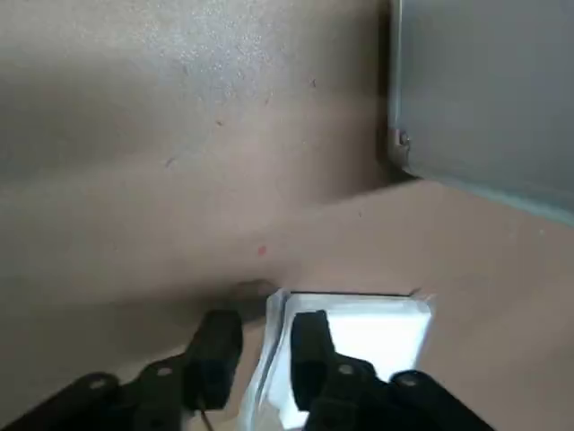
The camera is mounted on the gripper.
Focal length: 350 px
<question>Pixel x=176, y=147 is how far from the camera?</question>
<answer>138 mm</answer>
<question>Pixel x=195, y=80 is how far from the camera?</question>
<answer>133 mm</answer>
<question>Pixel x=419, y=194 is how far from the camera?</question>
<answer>200 mm</answer>
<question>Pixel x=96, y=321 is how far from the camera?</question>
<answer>150 mm</answer>
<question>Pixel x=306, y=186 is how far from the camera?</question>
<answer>168 mm</answer>
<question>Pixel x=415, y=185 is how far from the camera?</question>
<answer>196 mm</answer>
